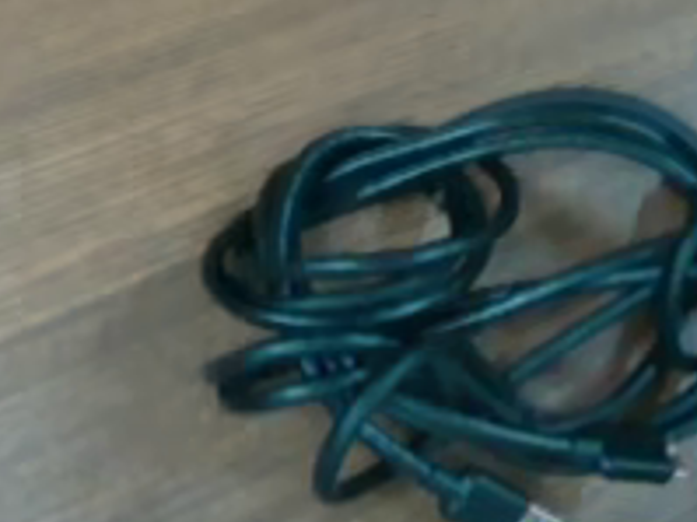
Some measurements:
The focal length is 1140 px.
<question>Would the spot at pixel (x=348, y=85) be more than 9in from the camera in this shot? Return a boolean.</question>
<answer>True</answer>
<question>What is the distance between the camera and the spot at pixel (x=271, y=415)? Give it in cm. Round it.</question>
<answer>30cm</answer>
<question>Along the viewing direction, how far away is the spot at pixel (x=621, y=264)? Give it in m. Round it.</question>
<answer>0.29m</answer>
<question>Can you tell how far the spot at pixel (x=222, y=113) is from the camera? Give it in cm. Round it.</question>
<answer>32cm</answer>
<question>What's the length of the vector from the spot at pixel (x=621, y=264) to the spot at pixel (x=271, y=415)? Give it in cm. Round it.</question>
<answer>10cm</answer>
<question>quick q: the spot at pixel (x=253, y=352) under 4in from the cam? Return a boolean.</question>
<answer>False</answer>
